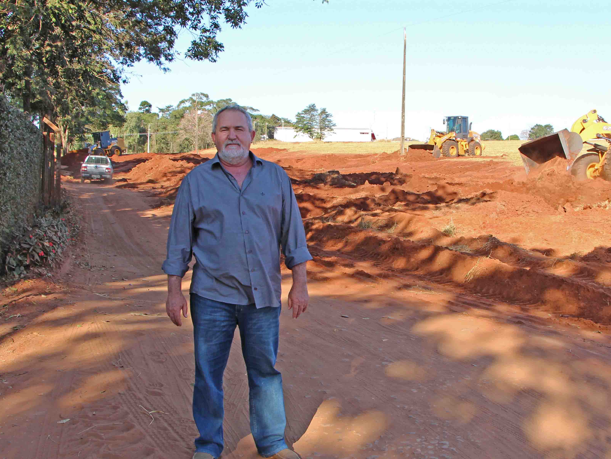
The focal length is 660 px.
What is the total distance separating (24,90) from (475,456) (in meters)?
13.5

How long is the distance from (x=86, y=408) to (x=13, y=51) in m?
8.48

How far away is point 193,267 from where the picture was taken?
3.92 m

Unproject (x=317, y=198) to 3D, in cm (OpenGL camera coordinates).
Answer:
(35, 85, -1862)

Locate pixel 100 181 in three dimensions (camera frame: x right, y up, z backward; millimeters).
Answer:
(-9416, 2175, -31420)

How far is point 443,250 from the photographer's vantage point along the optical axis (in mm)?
10484

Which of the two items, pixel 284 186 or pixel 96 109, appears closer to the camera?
pixel 284 186

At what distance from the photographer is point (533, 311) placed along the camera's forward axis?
778 centimetres

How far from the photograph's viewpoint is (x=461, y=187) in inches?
864

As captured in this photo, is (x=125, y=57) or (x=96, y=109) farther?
(x=96, y=109)

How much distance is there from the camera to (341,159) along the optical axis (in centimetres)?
4037

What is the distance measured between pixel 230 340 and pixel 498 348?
308 cm

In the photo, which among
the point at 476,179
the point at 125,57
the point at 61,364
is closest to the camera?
the point at 61,364

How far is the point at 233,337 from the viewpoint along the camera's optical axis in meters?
5.08

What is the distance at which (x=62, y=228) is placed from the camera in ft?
35.7

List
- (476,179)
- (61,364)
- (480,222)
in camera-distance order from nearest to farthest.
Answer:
(61,364) < (480,222) < (476,179)

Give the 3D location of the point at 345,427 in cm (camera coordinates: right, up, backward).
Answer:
(27, -130, -429)

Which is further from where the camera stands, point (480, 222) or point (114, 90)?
point (114, 90)

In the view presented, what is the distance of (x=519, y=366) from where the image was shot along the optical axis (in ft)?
17.9

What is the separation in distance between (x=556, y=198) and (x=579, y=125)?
4.27 m

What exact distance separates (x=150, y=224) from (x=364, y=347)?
1067 centimetres

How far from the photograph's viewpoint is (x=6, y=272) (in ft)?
25.3

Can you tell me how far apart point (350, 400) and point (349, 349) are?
1213 millimetres
